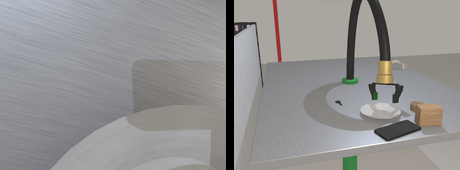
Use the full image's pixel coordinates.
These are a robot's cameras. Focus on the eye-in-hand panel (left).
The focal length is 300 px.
What's the distance from my viewpoint to the point at (209,42) (centimeters)? Just the number. -> 15.0
What's the distance from my viewpoint to the point at (120,112) (centimeters)? Just the number. -> 15.7
What's the distance from my viewpoint to the point at (44,8) (centimeters)? Just the number. -> 14.1
What's the distance from my viewpoint to the point at (143,24) (centimeters)? Just the number. -> 14.6
What's the distance from my viewpoint to the point at (124,156) (centimeters)? Just the number. -> 15.3
